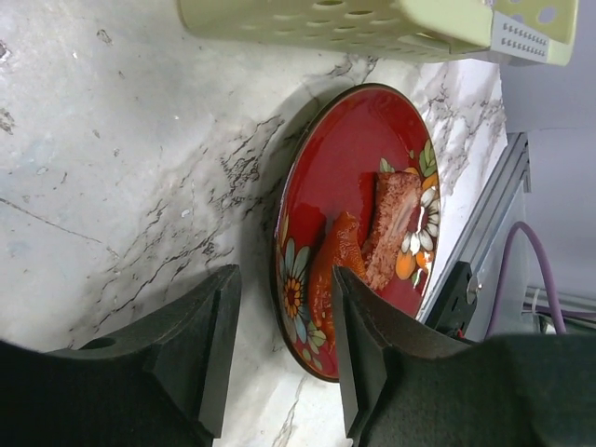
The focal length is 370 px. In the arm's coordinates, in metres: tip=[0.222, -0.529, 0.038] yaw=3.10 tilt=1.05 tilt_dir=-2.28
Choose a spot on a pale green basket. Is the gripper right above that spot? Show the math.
Pale green basket: at (355, 22)
Where the gripper would land: (277, 272)
Offset right in the picture ~ -0.001 m
Offset up in the picture ~ 0.087 m
Picture right, in the arm's axes = (cos(yaw), sin(yaw)) = (cos(3.10), sin(3.10)) = (-0.999, 0.042)
Picture up, in the arm's axes = (-sin(yaw), cos(yaw)) = (-0.042, -0.999)
Move = offset right * picture right + offset up * picture up = -0.001 * (-0.999, 0.042) + 0.087 * (-0.042, -0.999) = (-0.003, -0.087) m
New position = tip + move = (0.222, -0.529) + (-0.003, -0.087) = (0.219, -0.616) m
Distance to move = sqrt((-0.003)**2 + (-0.087)**2) = 0.087 m
Lined up (within 0.02 m)? 0.087 >= 0.02, so no
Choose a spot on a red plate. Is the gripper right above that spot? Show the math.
Red plate: at (371, 130)
Where the gripper would land: (277, 272)
Offset right in the picture ~ 0.077 m
Offset up in the picture ~ 0.065 m
Picture right, in the arm's axes = (cos(yaw), sin(yaw)) = (cos(3.10), sin(3.10)) = (-0.999, 0.042)
Picture up, in the arm's axes = (-sin(yaw), cos(yaw)) = (-0.042, -0.999)
Move = offset right * picture right + offset up * picture up = 0.077 * (-0.999, 0.042) + 0.065 * (-0.042, -0.999) = (-0.080, -0.062) m
New position = tip + move = (0.222, -0.529) + (-0.080, -0.062) = (0.142, -0.591) m
Distance to move = sqrt((-0.080)**2 + (-0.062)**2) = 0.101 m
Lined up (within 0.02 m)? 0.101 >= 0.02, so no
